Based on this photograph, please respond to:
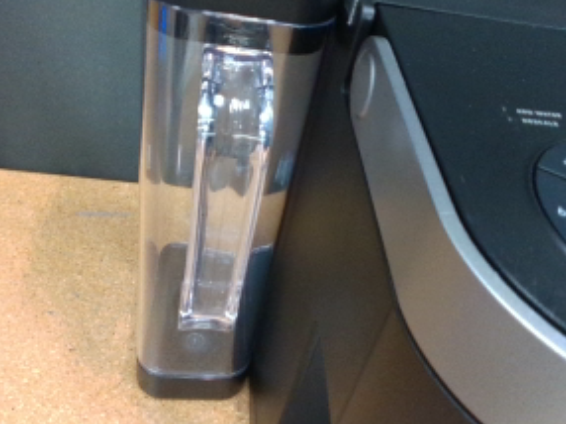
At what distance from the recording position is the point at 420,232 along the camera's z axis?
152 mm

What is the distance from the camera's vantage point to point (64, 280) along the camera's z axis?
480 millimetres

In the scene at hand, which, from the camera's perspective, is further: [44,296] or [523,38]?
[44,296]

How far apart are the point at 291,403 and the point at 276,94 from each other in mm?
150

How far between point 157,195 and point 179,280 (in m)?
0.064

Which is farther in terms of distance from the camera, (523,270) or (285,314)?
(285,314)

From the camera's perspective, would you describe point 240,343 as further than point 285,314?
Yes

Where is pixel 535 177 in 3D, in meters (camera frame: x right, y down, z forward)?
(0.065, -0.009, 0.156)

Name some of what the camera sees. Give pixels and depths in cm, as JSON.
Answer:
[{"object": "grey curved lid", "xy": [464, 244], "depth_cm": 13.6}]

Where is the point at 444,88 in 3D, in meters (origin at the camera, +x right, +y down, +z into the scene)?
(0.049, -0.038, 0.183)

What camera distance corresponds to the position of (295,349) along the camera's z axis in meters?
0.289

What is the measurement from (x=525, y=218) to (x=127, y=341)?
36.4 centimetres

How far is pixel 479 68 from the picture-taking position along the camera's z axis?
19.6 centimetres

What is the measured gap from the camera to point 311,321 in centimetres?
26.0

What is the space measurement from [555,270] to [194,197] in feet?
0.470

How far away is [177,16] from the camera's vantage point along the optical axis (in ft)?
0.743

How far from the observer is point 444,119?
6.71 inches

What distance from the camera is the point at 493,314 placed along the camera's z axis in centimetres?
12.7
